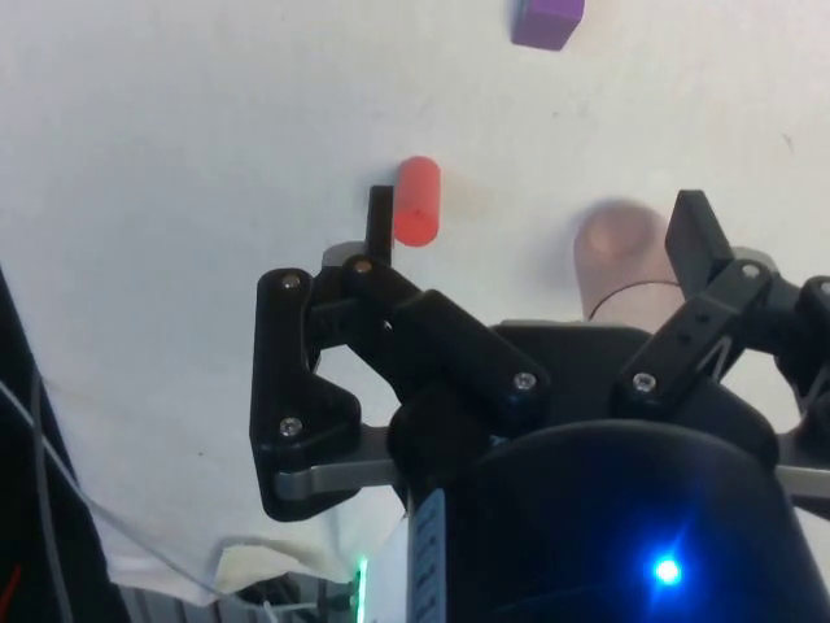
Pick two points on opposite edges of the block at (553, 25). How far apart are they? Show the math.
True span ≈ 3.4 cm
Endpoints: (515, 25), (577, 25)
Span in pixels = 577 - 515 = 62 px
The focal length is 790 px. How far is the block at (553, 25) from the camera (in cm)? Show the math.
Distance = focal length * true span / span in pixels = 790 * 3.4 / 62 = 43.3 cm
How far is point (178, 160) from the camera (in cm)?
51.2
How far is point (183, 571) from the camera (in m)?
0.826
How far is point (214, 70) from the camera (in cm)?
47.3
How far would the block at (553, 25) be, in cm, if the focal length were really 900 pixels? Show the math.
Distance = focal length * true span / span in pixels = 900 * 3.4 / 62 = 49.4 cm
